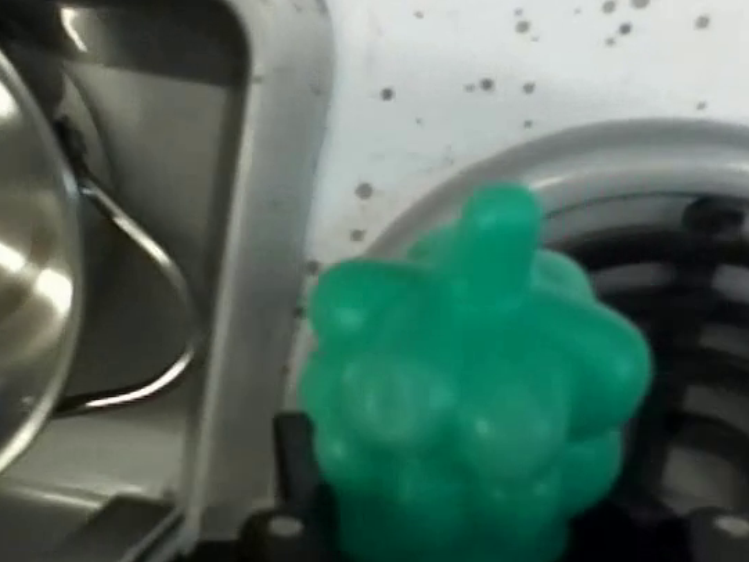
| the green toy breadth | 43mm |
